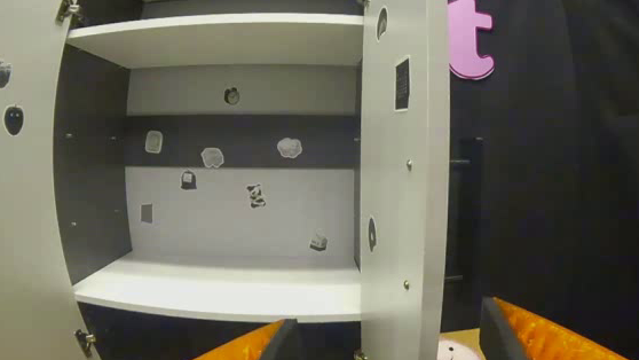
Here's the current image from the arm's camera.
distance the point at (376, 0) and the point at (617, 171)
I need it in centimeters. about 46.8 cm
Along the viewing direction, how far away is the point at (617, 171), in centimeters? about 40.6 cm
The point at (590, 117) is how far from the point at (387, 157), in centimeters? about 48.8 cm
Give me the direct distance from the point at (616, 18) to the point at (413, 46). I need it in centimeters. about 52.9 cm
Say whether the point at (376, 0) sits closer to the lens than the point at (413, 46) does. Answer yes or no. no
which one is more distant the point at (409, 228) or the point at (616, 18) the point at (616, 18)
